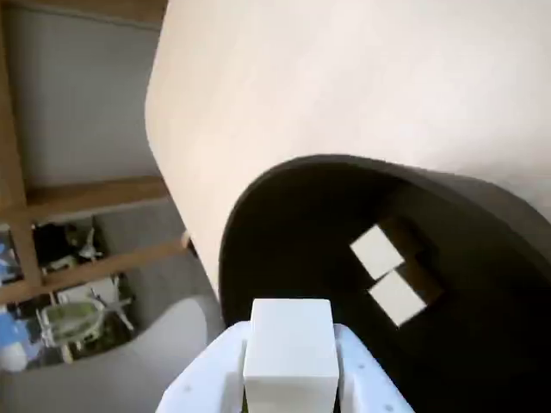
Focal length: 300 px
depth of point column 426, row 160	16.1 cm
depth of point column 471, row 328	15.5 cm
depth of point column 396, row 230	16.6 cm
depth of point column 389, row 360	18.0 cm
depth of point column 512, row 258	13.5 cm
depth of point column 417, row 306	15.9 cm
